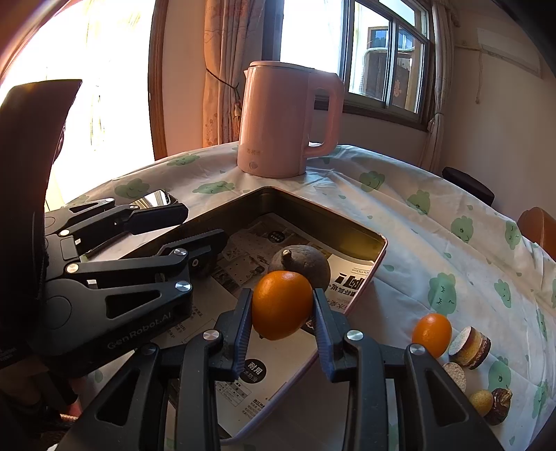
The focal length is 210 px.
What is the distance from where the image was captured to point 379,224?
0.272 metres

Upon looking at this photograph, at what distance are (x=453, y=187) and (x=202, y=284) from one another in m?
0.422

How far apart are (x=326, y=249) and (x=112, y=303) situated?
19.9cm

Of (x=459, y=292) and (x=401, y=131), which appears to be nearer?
(x=459, y=292)

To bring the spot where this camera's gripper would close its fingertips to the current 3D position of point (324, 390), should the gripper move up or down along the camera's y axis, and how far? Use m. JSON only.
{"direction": "down", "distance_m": 0.065}

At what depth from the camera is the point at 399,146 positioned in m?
1.567

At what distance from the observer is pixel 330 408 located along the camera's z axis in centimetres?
10.3

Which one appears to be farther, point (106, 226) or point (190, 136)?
point (190, 136)

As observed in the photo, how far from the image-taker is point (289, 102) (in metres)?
0.299

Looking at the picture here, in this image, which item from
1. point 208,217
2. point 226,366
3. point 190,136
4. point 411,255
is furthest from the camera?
point 190,136

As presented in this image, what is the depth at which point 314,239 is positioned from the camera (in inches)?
9.23

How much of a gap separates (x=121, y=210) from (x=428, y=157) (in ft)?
7.831

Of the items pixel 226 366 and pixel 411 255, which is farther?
pixel 411 255

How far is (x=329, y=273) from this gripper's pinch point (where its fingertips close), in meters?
0.048

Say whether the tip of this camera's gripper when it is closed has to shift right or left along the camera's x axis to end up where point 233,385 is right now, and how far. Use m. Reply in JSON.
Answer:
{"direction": "left", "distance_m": 0.032}

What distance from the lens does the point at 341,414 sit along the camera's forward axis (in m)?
0.099

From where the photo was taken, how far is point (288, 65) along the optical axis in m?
0.256

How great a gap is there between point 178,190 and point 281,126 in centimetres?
20.5

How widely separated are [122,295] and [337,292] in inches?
6.26

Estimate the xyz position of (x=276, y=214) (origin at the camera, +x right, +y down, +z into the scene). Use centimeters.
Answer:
(-0.5, -3.0, 25.8)

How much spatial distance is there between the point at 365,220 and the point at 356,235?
98 mm

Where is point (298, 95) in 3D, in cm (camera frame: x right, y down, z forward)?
(3.0, -23.7, 29.3)

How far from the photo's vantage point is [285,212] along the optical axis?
24.7cm

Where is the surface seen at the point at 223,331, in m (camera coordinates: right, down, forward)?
(-0.024, 0.038, 0.080)

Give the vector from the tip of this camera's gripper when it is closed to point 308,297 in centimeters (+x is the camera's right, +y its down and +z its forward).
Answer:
(1.3, -0.6, -2.2)

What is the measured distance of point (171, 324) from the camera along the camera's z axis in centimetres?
8.0

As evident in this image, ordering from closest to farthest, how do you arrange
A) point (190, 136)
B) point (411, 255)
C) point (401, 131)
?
point (411, 255)
point (190, 136)
point (401, 131)
